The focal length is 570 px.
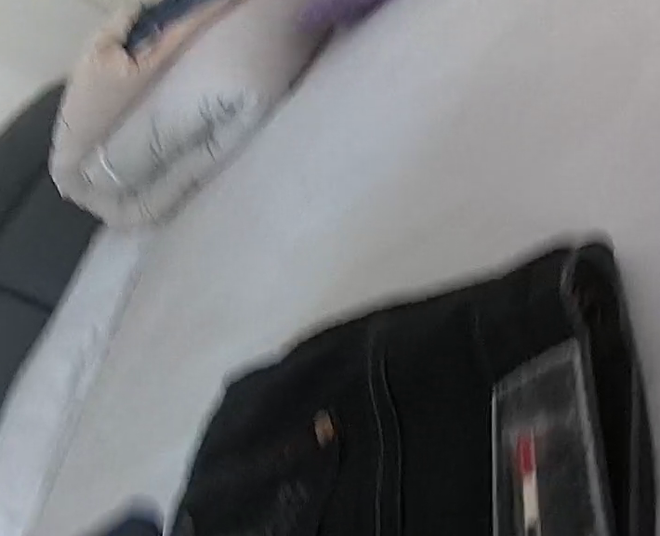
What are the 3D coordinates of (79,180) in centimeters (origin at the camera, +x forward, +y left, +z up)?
(127.5, 58.7, 24.2)

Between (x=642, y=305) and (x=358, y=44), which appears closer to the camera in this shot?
(x=642, y=305)

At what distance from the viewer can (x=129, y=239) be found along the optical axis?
139.9 centimetres

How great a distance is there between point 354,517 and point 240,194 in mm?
661

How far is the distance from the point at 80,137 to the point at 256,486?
1.112m

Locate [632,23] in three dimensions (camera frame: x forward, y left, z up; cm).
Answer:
(30.0, -17.5, 16.7)

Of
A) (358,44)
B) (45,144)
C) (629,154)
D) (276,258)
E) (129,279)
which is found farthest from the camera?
(45,144)

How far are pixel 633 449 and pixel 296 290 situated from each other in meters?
0.333

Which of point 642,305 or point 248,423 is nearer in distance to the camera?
point 642,305

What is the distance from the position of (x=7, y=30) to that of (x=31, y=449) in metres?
1.831

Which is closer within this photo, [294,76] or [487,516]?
[487,516]

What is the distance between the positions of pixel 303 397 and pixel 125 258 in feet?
3.915

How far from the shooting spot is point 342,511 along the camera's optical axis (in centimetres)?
19.6

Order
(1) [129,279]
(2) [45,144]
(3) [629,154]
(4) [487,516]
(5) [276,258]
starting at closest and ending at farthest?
1. (4) [487,516]
2. (3) [629,154]
3. (5) [276,258]
4. (1) [129,279]
5. (2) [45,144]

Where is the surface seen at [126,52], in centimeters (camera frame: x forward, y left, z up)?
(100.8, 38.4, 43.8)

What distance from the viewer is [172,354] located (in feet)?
2.082

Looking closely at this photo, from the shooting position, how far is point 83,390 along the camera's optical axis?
105.4 cm

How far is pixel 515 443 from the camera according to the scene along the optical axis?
0.513 feet

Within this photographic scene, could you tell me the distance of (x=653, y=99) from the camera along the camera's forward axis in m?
0.245

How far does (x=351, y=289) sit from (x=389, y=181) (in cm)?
10.2

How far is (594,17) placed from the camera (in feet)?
1.121

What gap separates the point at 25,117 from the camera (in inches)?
70.83

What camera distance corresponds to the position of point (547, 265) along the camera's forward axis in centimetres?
17.8
